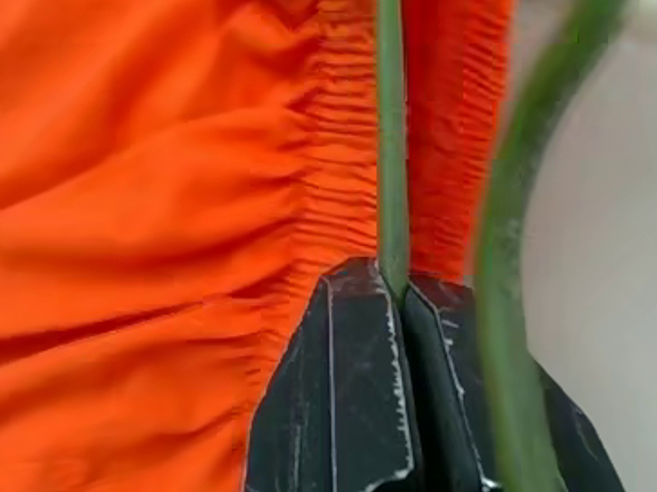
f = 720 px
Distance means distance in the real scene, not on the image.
The distance separating the spot at pixel (x=592, y=458) and the spot at pixel (x=297, y=161) is roughly 8 cm.
Of the spot at pixel (x=297, y=161) and the spot at pixel (x=429, y=284), the lower depth value goes to the spot at pixel (x=429, y=284).
Between the spot at pixel (x=592, y=458) and the spot at pixel (x=382, y=64), the nearer to the camera turns out to be the spot at pixel (x=592, y=458).
The depth of the spot at pixel (x=299, y=221) is 12 cm.
The spot at pixel (x=286, y=413) appears at a camera distance of 7 cm.
The depth of the spot at pixel (x=449, y=482) is 6 cm.
